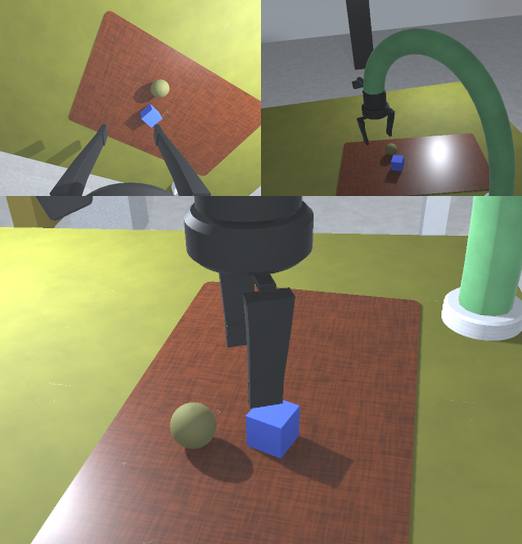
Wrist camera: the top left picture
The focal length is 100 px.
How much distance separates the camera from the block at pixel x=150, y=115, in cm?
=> 23.5 cm
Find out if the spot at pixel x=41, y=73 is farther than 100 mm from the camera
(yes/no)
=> yes
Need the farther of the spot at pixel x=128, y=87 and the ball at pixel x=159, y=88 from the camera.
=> the spot at pixel x=128, y=87
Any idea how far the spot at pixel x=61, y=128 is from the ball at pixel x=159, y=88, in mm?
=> 285 mm
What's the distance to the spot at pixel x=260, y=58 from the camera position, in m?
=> 0.224 m
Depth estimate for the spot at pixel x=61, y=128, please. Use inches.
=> 11.5 in
